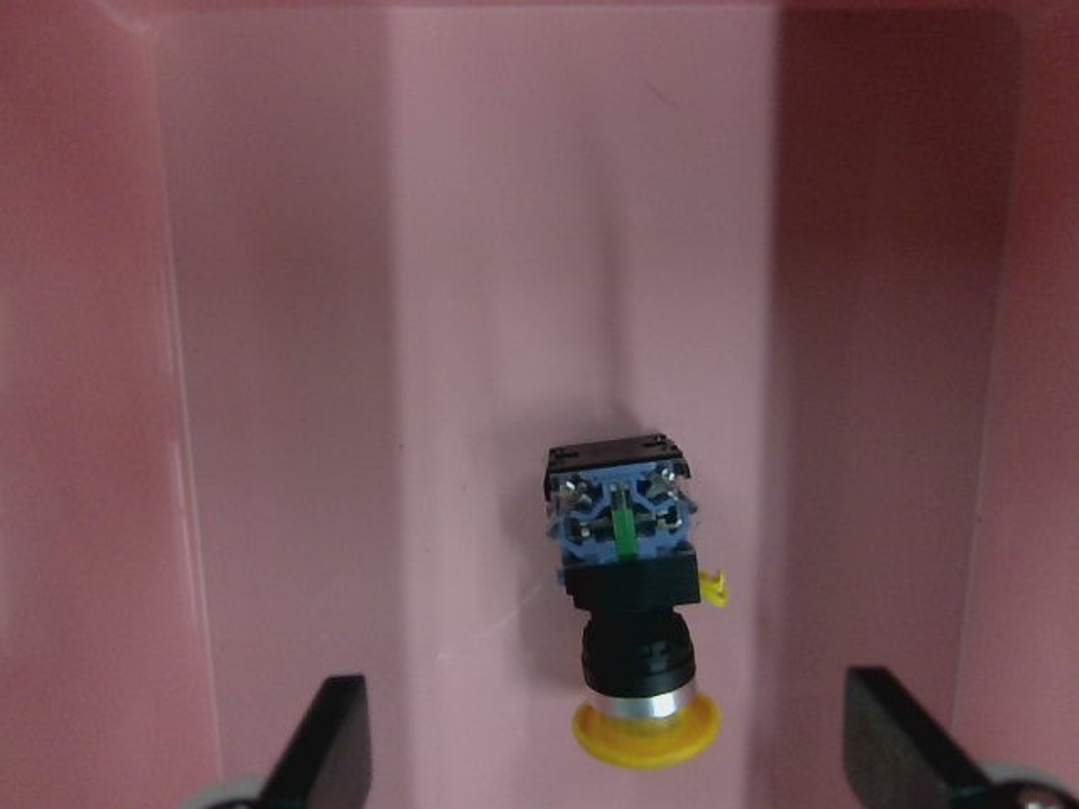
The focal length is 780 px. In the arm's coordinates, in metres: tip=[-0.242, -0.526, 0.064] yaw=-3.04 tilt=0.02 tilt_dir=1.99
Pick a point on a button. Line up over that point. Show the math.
Button: pixel (622, 592)
Spot straight below the gripper: (591, 624)
Error right in the image ≈ 0.007 m
Error up in the image ≈ 0.009 m
Image right, in the arm's axes = (cos(yaw), sin(yaw)) = (cos(-3.04), sin(-3.04)) = (-0.995, -0.101)
Image up, in the arm's axes = (-sin(yaw), cos(yaw)) = (0.101, -0.995)
Move = error right · image right + error up · image up = 0.007 · (-0.995, -0.101) + 0.009 · (0.101, -0.995) = (-0.006, -0.010) m
New position = tip + move = (-0.242, -0.526) + (-0.006, -0.010) = (-0.248, -0.536) m
Distance to move = √((-0.006)² + (-0.010)²) = 0.012 m
Lined up before moving (within 0.02 m)? 0.012 < 0.02, so yes
